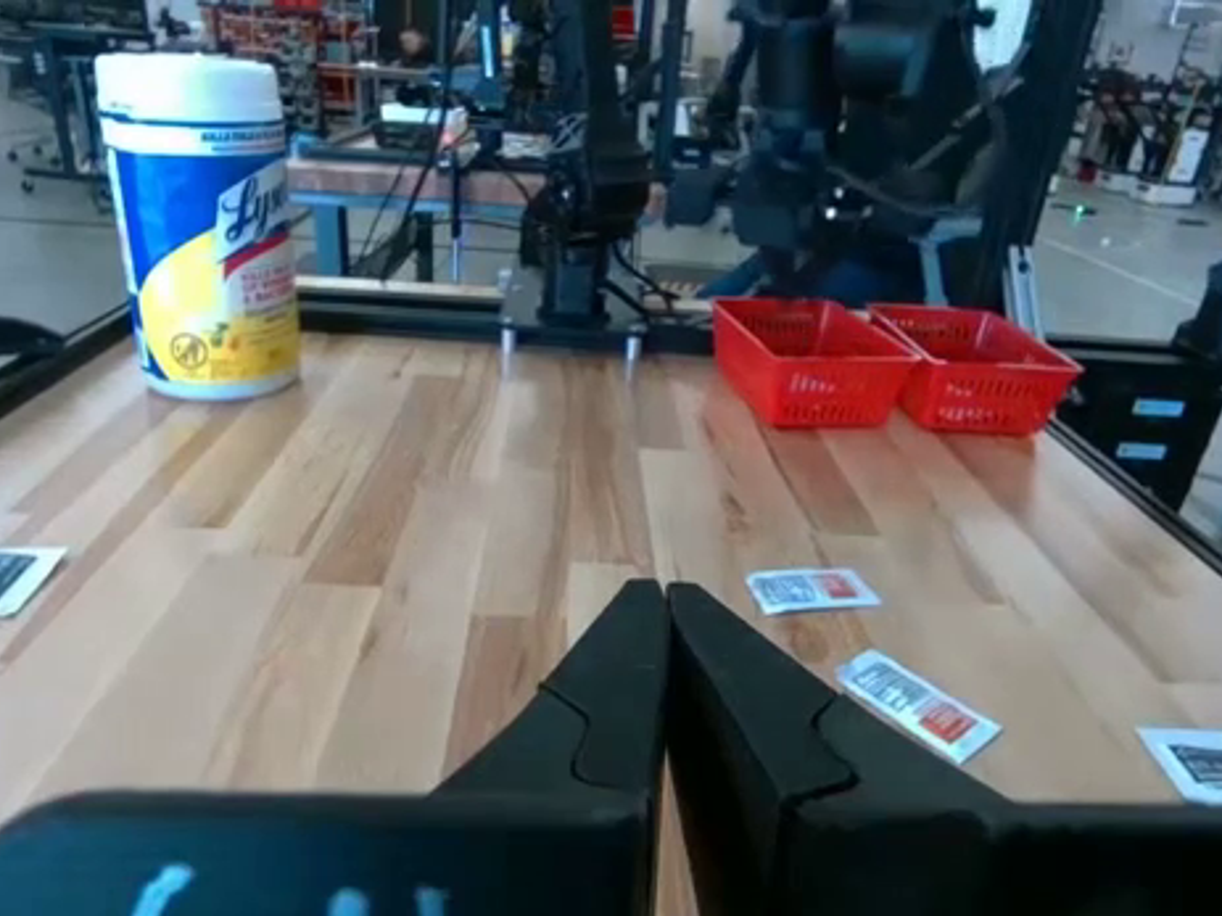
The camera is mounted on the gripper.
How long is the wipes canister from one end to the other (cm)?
Around 20.8 cm

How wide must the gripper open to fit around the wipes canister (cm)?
Around 10.5 cm

